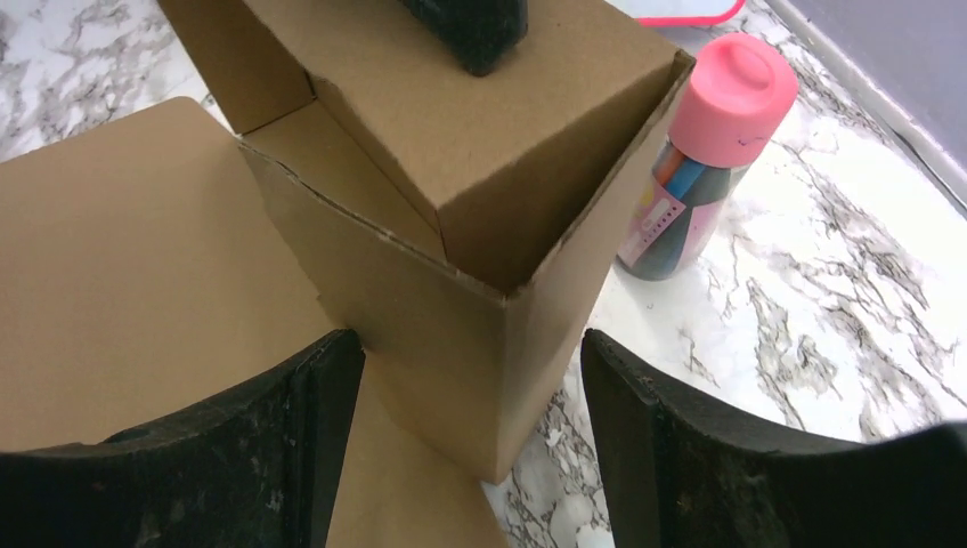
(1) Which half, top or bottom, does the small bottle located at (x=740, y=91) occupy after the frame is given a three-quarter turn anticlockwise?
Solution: bottom
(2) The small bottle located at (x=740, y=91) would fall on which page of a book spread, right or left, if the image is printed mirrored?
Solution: left
